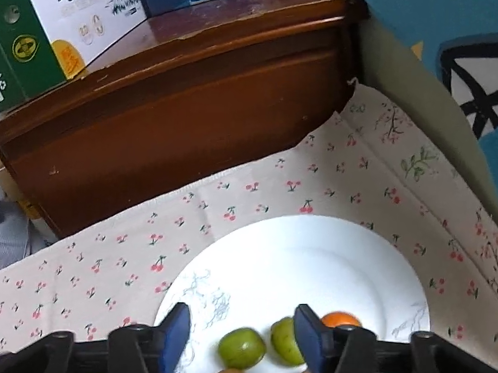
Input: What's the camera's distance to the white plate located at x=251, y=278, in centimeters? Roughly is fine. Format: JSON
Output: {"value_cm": 29}
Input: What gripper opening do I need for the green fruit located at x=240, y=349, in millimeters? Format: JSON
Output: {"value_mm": 30}
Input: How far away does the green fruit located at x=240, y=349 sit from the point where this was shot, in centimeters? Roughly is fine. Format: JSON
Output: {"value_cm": 22}
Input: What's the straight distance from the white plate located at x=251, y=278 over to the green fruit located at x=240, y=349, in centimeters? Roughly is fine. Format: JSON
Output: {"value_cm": 8}
